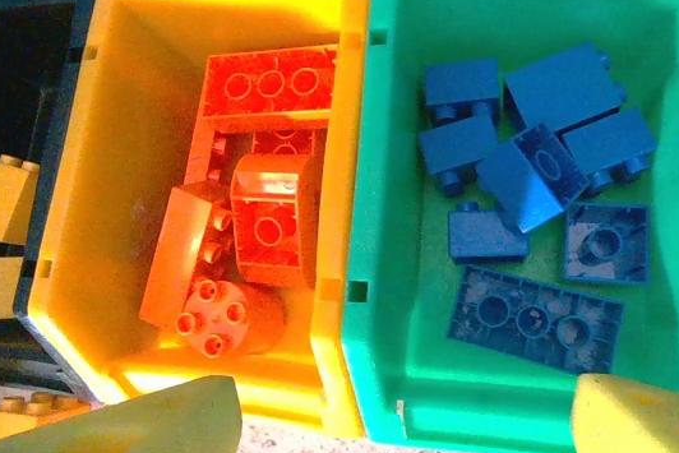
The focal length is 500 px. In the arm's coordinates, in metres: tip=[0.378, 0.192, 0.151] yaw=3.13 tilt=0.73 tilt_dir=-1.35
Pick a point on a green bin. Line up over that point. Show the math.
Green bin: pixel (409, 327)
Spot straight below the gripper: (463, 366)
Error right in the picture ≈ -0.022 m
Error up in the picture ≈ 0.017 m
Picture right, in the arm's axes = (cos(yaw), sin(yaw)) = (cos(3.13), sin(3.13)) = (-1.000, 0.012)
Picture up, in the arm's axes = (-sin(yaw), cos(yaw)) = (-0.012, -1.000)
Move = error right × picture right + error up × picture up = -0.022 × (-1.000, 0.012) + 0.017 × (-0.012, -1.000) = (0.022, -0.017) m
New position = tip + move = (0.378, 0.192) + (0.022, -0.017) = (0.400, 0.175) m
Distance to move = √(0.022² + (-0.017)²) = 0.028 m
Lined up before moving (within 0.02 m)? 0.028 ≥ 0.02, so no
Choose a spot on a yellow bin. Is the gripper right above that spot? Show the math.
Yellow bin: pixel (129, 58)
Spot straight below the gripper: (463, 366)
Error right in the picture ≈ -0.132 m
Error up in the picture ≈ 0.129 m
Picture right, in the arm's axes = (cos(yaw), sin(yaw)) = (cos(3.13), sin(3.13)) = (-1.000, 0.012)
Picture up, in the arm's axes = (-sin(yaw), cos(yaw)) = (-0.012, -1.000)
Move = error right × picture right + error up × picture up = -0.132 × (-1.000, 0.012) + 0.129 × (-0.012, -1.000) = (0.130, -0.131) m
New position = tip + move = (0.378, 0.192) + (0.130, -0.131) = (0.508, 0.061) m
Distance to move = √(0.130² + (-0.131)²) = 0.185 m
Lined up (within 0.02 m)? 0.185 ≥ 0.02, so no
